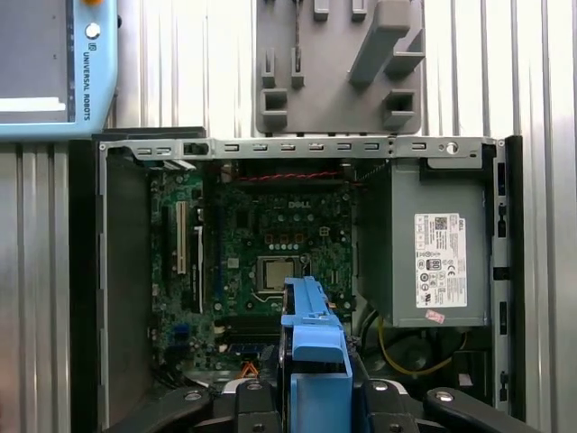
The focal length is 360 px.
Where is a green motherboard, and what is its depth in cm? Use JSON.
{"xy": [227, 247], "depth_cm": 43.4}
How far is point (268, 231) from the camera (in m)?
0.433
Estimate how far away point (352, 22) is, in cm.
44.2
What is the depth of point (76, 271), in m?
0.277
